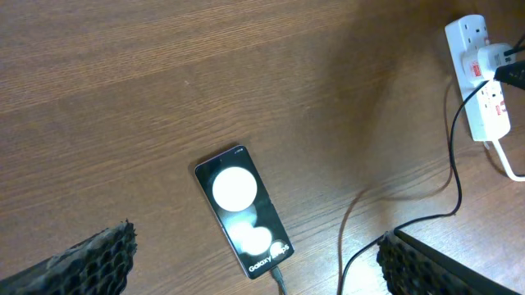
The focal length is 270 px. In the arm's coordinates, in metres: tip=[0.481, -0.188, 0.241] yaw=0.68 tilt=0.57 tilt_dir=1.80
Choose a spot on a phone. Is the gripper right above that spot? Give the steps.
Phone: at (228, 177)
Going straight down, the gripper lands at: (208, 185)
Error right in the picture ≈ 0.025 m
Error up in the picture ≈ 0.010 m
Picture right, in the arm's axes = (cos(yaw), sin(yaw)) = (cos(0.68), sin(0.68)) = (0.778, 0.629)
Picture up, in the arm's axes = (-sin(yaw), cos(yaw)) = (-0.629, 0.778)
Move = error right · picture right + error up · picture up = 0.025 · (0.778, 0.629) + 0.010 · (-0.629, 0.778) = (0.013, 0.024) m
New position = tip + move = (0.481, -0.188) + (0.013, 0.024) = (0.494, -0.164) m
Distance to move = √(0.013² + 0.024²) = 0.027 m
Lined up (within 0.02 m)? 0.027 ≥ 0.02, so no
